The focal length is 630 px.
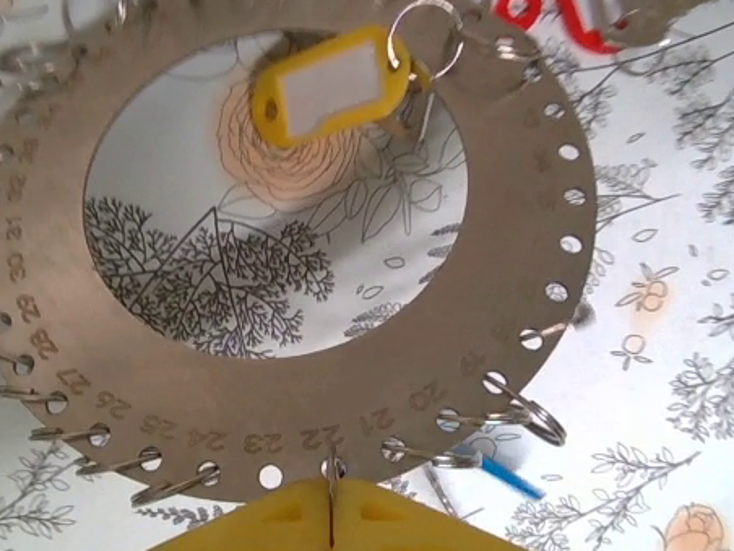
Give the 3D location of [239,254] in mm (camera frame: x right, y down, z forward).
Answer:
(-36, -6, 174)

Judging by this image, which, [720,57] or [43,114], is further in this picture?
[720,57]

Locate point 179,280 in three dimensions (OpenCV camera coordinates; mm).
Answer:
(-52, 1, 173)

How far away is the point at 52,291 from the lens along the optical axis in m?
0.13

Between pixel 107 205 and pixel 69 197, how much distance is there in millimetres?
33

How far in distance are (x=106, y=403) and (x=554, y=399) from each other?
0.12 meters

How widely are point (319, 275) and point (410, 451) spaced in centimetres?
7.2

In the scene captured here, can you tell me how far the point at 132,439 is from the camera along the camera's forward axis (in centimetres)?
11.5

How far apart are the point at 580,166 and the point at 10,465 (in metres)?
0.17

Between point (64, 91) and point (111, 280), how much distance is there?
52 millimetres

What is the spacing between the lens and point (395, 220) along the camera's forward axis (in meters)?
0.18

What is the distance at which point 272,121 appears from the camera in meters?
0.16

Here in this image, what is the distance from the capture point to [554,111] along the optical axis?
0.467 feet

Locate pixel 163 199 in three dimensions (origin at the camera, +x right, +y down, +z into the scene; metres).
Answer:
(-0.057, -0.021, 0.172)

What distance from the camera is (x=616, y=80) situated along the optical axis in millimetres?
182

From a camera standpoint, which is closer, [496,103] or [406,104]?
[496,103]

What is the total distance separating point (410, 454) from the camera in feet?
0.38

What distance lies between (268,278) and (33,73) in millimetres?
87

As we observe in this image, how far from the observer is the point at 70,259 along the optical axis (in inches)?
5.16

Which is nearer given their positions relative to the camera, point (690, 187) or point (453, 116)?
point (453, 116)

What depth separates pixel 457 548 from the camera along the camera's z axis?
0.234ft
